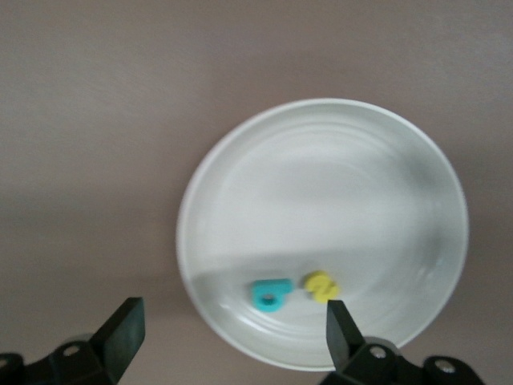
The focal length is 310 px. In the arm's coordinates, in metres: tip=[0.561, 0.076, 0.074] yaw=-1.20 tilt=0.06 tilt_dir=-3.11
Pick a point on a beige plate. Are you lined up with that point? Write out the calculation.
Beige plate: at (320, 184)
Spot straight below the gripper: (245, 254)
Gap right in the image ≈ 0.055 m
Gap up in the image ≈ 0.055 m
Image right, in the arm's axes = (cos(yaw), sin(yaw)) = (cos(-1.20), sin(-1.20)) = (0.362, -0.932)
Image up, in the arm's axes = (-sin(yaw), cos(yaw)) = (0.932, 0.362)
Move = gap right × image right + gap up × image up = 0.055 × (0.362, -0.932) + 0.055 × (0.932, 0.362) = (0.071, -0.031) m
New position = tip + move = (0.561, 0.076) + (0.071, -0.031) = (0.632, 0.045) m
Distance to move = √(0.071² + (-0.031)²) = 0.077 m
Lined up (within 0.02 m)? 0.077 ≥ 0.02, so no
